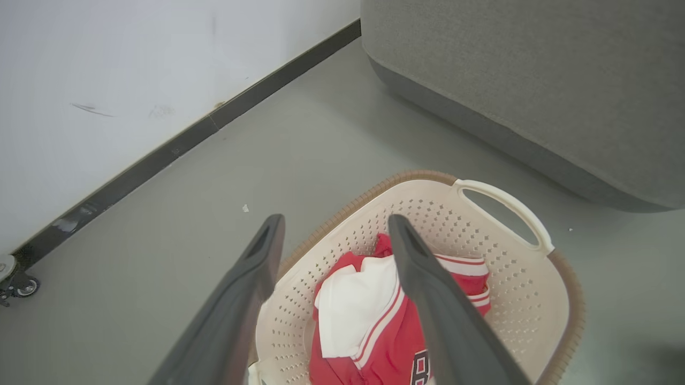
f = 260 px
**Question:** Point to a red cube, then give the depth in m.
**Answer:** I can't answer that: there isn't a red cube in the photo.

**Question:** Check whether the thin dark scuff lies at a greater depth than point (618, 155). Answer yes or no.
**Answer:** Yes

